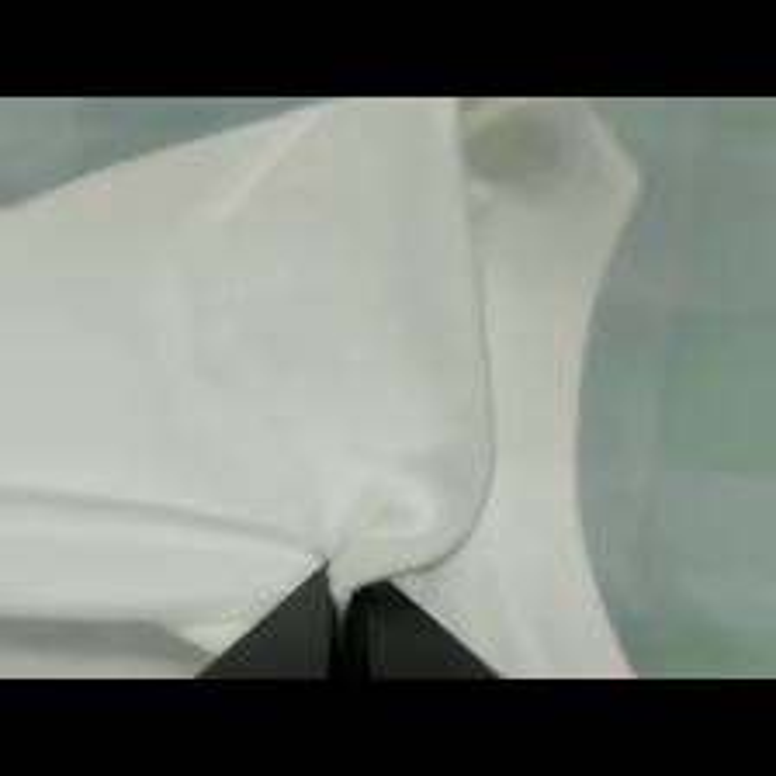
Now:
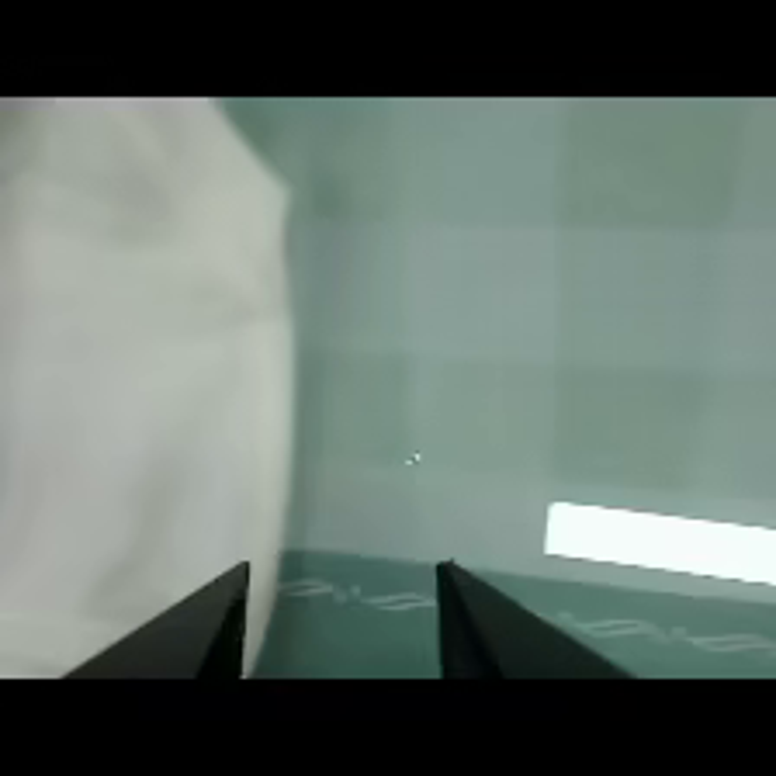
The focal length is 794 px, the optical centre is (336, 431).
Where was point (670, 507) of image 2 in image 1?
out of view
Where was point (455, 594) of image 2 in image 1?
on the gripper
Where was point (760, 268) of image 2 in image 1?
out of view
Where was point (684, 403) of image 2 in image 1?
out of view
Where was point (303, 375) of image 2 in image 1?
out of view
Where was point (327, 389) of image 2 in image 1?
out of view
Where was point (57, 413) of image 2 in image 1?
out of view
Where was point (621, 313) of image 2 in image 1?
out of view
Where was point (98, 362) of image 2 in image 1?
out of view
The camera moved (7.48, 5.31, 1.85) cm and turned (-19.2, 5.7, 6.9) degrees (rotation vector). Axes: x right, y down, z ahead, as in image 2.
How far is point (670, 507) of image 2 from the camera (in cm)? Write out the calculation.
In image 1: out of view, so can't triangulate
Depth by eye ~ 25.2 cm
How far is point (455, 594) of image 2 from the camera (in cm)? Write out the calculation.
In image 1: it moves with the camera, so can't triangulate
Depth by eye ~ 17.5 cm
